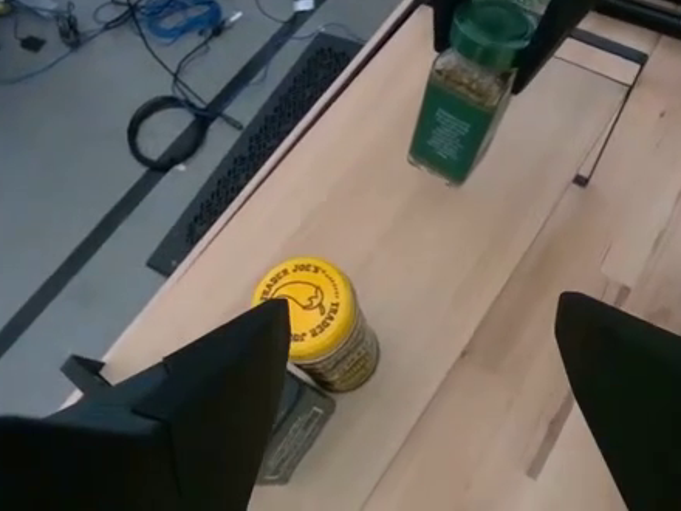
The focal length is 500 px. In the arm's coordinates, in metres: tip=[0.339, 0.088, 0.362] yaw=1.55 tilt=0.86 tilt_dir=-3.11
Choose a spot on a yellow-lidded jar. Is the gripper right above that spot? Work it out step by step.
Yellow-lidded jar: pixel (335, 341)
Going straight down, the gripper lands at: (419, 466)
Error right in the image ≈ -0.038 m
Error up in the image ≈ 0.033 m
Image right, in the arm's axes = (cos(yaw), sin(yaw)) = (cos(1.55), sin(1.55)) = (0.021, 1.000)
Image up, in the arm's axes = (-sin(yaw), cos(yaw)) = (-1.000, 0.021)
Move = error right × image right + error up × image up = -0.038 × (0.021, 1.000) + 0.033 × (-1.000, 0.021) = (-0.034, -0.037) m
Goal = tip + move = (0.339, 0.088) + (-0.034, -0.037) = (0.305, 0.051) m
Distance to move = √((-0.034)² + (-0.037)²) = 0.050 m
Lined up (within 0.02 m)? 0.050 ≥ 0.02, so no
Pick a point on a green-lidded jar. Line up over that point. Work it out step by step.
Green-lidded jar: pixel (469, 85)
Going straight down, the gripper lands at: (419, 466)
Error right in the image ≈ 0.032 m
Error up in the image ≈ 0.159 m
Image right, in the arm's axes = (cos(yaw), sin(yaw)) = (cos(1.55), sin(1.55)) = (0.021, 1.000)
Image up, in the arm's axes = (-sin(yaw), cos(yaw)) = (-1.000, 0.021)
Move = error right × image right + error up × image up = 0.032 × (0.021, 1.000) + 0.159 × (-1.000, 0.021) = (-0.158, 0.035) m
Goal = tip + move = (0.339, 0.088) + (-0.158, 0.035) = (0.181, 0.123) m
Distance to move = √((-0.158)² + 0.035²) = 0.162 m
Lined up already (within 0.02 m)? 0.162 ≥ 0.02, so no
